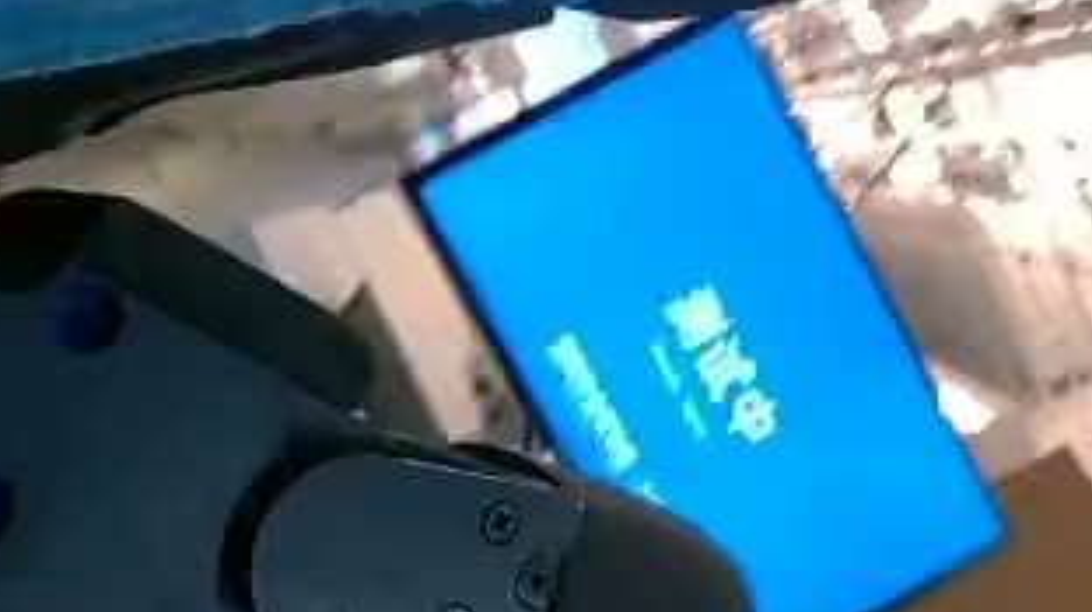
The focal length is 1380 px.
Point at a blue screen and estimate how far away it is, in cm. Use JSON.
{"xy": [715, 358], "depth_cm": 121.0}
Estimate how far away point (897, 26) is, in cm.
605.4
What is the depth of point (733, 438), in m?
1.212
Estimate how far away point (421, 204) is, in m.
1.218
